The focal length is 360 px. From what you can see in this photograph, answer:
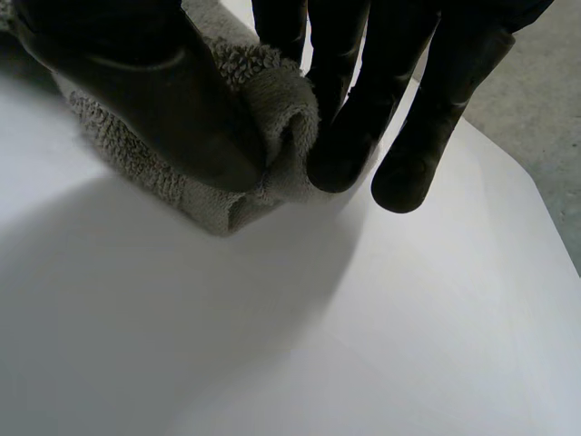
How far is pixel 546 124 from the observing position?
53.8 cm

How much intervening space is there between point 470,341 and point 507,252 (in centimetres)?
12.9

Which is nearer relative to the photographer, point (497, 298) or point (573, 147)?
point (497, 298)

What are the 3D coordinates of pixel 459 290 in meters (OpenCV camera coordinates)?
(0.092, 0.040, 0.190)

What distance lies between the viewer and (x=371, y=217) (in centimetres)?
18.4

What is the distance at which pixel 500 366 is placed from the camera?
173 mm

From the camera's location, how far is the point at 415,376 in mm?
139

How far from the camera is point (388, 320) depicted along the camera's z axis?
0.484 ft

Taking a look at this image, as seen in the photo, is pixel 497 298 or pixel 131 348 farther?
pixel 497 298

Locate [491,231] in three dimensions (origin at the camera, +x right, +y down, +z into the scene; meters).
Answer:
(0.159, 0.013, 0.276)

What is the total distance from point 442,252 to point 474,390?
0.07 metres

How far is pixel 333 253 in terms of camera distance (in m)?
0.15

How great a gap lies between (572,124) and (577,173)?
80 mm

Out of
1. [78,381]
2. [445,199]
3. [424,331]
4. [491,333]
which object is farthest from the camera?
[445,199]

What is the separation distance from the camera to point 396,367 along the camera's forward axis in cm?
13.6

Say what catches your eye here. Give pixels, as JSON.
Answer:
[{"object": "towel", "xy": [273, 101]}]

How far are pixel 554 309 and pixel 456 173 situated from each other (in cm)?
13.2

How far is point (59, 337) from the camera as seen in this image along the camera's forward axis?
0.08 meters
